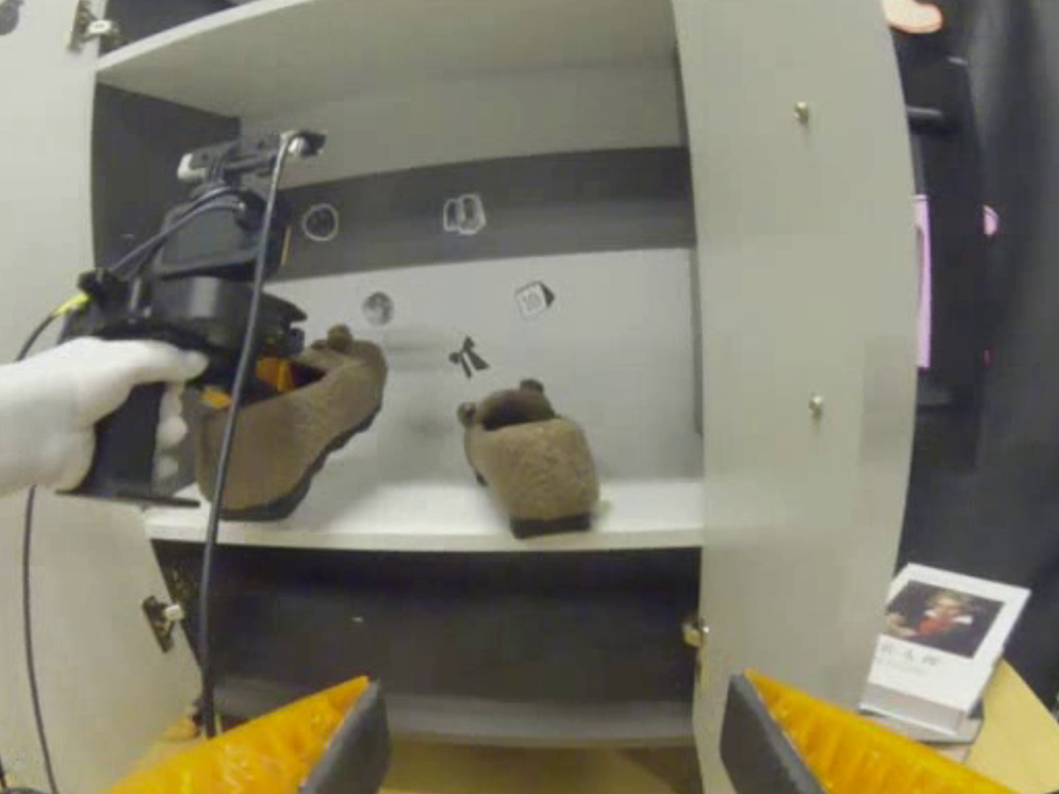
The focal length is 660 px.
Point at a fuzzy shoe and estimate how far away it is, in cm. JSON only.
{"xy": [529, 450], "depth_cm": 41.6}
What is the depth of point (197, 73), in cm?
45.0
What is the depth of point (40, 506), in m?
0.361
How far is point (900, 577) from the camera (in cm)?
73.7
